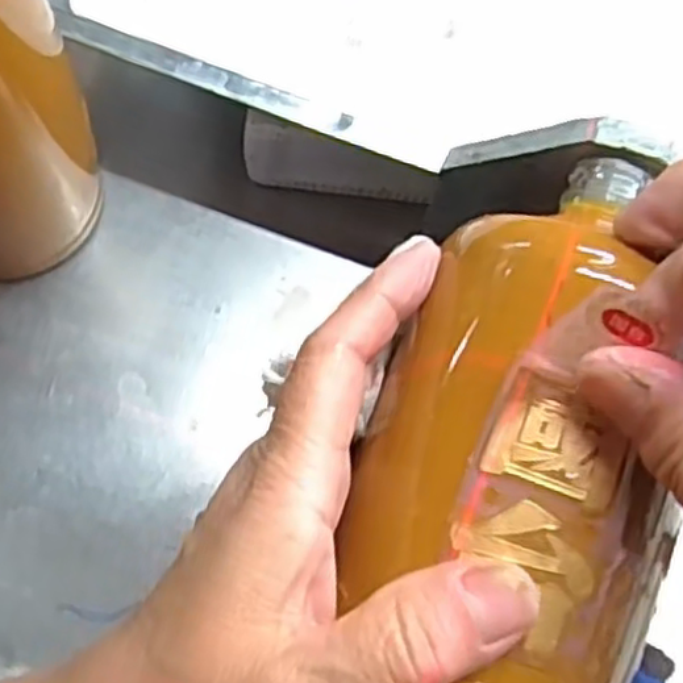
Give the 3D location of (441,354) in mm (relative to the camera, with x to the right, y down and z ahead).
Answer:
(26, 3, 237)

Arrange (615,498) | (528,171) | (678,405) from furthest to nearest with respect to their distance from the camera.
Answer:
1. (528,171)
2. (615,498)
3. (678,405)

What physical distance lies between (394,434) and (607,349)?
0.064 metres

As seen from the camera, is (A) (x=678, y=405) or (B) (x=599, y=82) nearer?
(A) (x=678, y=405)

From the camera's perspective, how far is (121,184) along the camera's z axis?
1.248 feet

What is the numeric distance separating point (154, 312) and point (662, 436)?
0.226 metres

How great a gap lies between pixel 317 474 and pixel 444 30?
215mm

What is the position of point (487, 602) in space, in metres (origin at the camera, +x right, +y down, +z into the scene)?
(0.031, 0.055, 0.198)

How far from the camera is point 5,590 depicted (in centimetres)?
32.5

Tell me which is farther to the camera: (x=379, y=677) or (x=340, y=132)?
(x=340, y=132)

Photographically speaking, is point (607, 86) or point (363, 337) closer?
point (363, 337)

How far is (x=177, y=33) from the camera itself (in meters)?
0.334

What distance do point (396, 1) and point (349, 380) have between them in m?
0.200

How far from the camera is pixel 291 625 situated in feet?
0.673

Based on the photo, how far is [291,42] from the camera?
1.128 feet

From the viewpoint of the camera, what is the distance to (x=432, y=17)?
0.356 metres

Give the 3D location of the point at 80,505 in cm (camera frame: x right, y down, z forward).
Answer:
(-9.7, 6.0, 33.7)

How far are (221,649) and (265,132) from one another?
21.1 centimetres

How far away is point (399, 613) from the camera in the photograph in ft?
0.638

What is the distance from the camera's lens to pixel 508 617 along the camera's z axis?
0.199m

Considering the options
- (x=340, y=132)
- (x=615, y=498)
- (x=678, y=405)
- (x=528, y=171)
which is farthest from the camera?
(x=340, y=132)

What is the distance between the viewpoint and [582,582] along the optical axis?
0.211m

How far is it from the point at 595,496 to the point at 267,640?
8.0cm
